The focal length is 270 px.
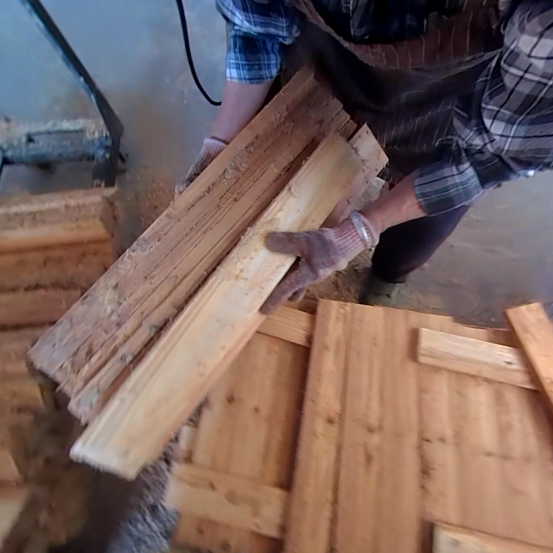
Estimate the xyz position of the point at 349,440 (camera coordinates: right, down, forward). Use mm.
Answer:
(140, 315, 515)

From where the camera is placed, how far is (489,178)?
0.955ft

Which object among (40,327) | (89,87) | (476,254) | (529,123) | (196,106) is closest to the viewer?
(529,123)

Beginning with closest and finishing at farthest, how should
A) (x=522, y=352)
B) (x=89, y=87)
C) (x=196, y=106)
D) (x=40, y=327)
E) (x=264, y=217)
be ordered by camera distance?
(x=264, y=217) → (x=522, y=352) → (x=40, y=327) → (x=89, y=87) → (x=196, y=106)

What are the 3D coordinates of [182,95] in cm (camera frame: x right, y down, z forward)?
(-46.2, -88.6, 131.7)

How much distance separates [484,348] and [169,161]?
127.5 cm

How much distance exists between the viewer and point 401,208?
331 mm

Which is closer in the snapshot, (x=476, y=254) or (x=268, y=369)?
(x=268, y=369)

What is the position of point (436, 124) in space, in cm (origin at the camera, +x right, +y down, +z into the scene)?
(24.8, -23.5, 41.5)

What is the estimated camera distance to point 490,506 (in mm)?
479

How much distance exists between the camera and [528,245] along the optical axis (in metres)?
1.000

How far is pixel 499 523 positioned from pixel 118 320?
28.17 inches

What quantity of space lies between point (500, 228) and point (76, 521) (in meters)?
1.551

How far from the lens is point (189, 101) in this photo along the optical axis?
1.300 m

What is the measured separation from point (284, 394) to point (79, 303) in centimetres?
42.8

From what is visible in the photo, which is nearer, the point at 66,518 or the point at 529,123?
the point at 529,123

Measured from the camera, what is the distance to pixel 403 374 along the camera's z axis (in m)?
0.548

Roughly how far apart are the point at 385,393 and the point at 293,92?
1.837ft

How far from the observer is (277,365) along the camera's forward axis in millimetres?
608

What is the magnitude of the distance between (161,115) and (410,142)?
119.2cm

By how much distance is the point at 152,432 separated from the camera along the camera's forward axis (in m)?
0.304

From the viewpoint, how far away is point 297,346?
61.8 centimetres

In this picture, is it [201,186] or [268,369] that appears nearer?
[201,186]
